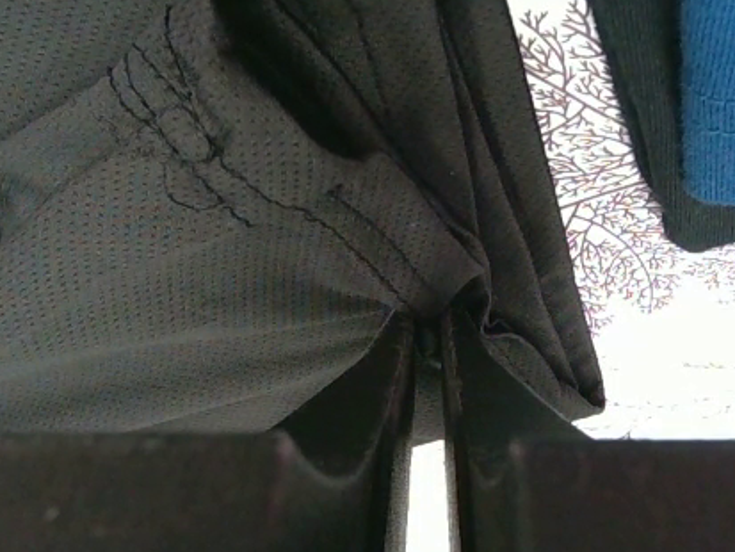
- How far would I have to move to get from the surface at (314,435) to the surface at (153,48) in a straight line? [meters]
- roughly 0.066 meters
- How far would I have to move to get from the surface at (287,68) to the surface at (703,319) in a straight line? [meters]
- roughly 0.107 meters
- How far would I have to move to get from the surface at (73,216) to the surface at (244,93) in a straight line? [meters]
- roughly 0.043 meters
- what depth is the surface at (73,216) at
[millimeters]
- roughly 131 millimeters
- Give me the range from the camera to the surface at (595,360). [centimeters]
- roughly 16.1 centimeters
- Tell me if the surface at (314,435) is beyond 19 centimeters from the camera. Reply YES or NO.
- NO
